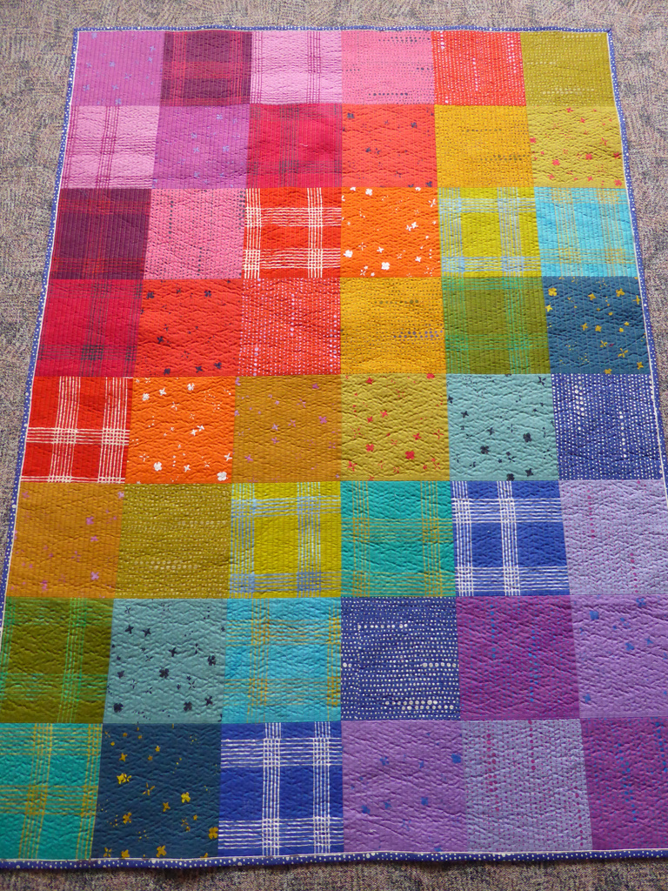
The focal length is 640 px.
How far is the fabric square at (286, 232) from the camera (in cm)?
136.1
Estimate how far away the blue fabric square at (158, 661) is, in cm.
130.3
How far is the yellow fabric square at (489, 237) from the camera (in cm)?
153.5
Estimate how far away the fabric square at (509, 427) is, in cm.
141.5
